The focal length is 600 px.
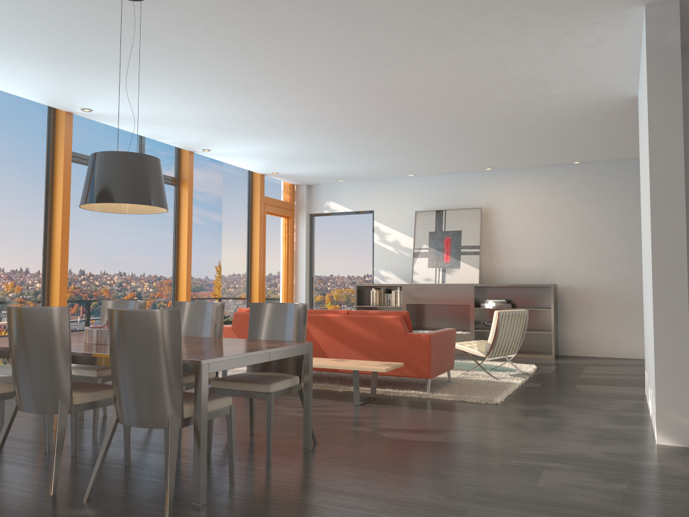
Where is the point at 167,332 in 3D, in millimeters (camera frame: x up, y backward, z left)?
(-382, -2888, 858)

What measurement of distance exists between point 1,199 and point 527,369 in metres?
6.61

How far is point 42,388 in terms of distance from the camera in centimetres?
322

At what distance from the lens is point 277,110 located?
6951 millimetres

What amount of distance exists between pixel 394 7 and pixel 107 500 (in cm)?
371

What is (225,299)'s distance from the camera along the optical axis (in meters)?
10.1

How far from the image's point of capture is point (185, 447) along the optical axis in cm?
402

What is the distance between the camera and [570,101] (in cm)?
660

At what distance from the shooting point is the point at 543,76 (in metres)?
5.82

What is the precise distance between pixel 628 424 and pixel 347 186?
7710 mm

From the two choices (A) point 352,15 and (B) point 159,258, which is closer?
(A) point 352,15

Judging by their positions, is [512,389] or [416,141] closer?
[512,389]

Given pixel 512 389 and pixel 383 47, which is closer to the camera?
pixel 383 47

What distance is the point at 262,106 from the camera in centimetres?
682

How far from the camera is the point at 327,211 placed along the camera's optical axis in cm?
1181

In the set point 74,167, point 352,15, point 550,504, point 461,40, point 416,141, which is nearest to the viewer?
point 550,504

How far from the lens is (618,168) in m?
9.62

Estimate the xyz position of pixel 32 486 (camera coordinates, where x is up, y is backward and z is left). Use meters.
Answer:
(-1.25, -3.21, 1.68)

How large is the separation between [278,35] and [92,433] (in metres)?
3.38

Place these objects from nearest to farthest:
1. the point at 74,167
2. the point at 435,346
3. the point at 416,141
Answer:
the point at 435,346, the point at 74,167, the point at 416,141

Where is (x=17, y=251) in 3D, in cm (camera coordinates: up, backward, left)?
(2, -665, 365)

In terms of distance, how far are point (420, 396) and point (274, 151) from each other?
469cm

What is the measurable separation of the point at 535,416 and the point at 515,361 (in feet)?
13.0
